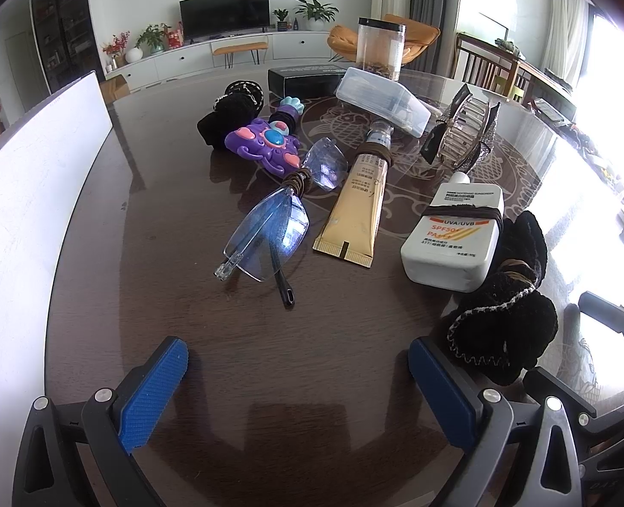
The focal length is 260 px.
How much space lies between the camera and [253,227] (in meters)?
0.121

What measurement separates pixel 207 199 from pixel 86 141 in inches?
8.06

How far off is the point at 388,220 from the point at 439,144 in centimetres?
9.5

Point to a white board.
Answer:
[25,189]

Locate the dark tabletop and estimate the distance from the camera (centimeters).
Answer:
(153,266), 13.8 centimeters

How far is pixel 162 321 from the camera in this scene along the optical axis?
0.118m

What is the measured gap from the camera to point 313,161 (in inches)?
6.34

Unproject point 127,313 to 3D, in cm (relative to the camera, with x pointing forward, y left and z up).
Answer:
(11.8, 10.2, -3.3)

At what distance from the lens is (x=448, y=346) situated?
11.5cm

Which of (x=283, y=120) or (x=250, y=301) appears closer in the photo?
(x=250, y=301)

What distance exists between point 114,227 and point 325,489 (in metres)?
0.209

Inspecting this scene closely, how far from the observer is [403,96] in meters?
0.180

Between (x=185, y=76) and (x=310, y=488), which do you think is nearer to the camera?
(x=310, y=488)

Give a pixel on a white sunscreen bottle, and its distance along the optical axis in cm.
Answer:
[453,236], 12.0 cm

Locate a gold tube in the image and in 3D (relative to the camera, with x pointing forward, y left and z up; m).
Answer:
(357, 211), at (0.156, -0.027, 0.025)

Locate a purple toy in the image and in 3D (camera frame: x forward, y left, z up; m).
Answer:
(265, 142), at (0.169, 0.031, 0.077)

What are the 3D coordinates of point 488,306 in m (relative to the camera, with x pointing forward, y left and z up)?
(0.097, -0.079, -0.022)

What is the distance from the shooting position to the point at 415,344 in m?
0.104

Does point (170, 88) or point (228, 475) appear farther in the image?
point (170, 88)

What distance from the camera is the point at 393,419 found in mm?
95

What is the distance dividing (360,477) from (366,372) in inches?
1.95

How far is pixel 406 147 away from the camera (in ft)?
0.754
